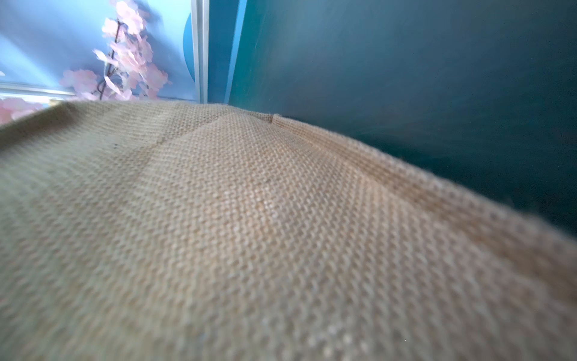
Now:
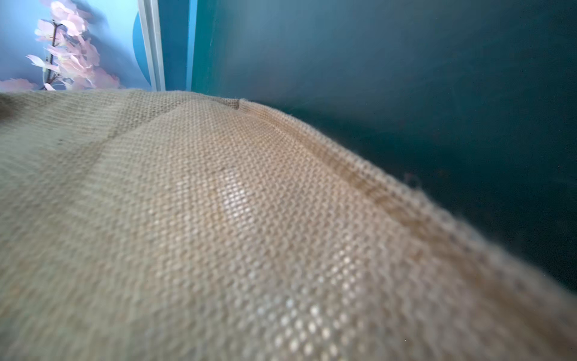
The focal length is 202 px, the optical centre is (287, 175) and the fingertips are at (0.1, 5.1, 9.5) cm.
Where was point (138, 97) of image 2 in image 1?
[183, 108]
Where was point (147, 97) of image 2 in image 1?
[191, 108]
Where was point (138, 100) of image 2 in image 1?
[183, 111]
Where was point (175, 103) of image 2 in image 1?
[216, 114]
